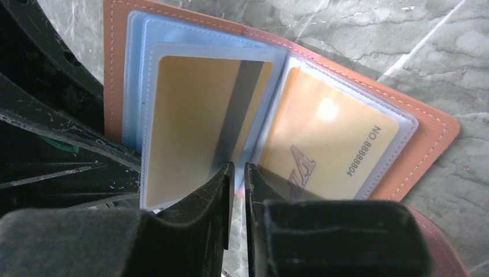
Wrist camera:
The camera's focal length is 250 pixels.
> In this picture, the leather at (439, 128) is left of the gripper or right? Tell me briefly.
Relative to the end effector, the leather at (439, 128) falls on the right.
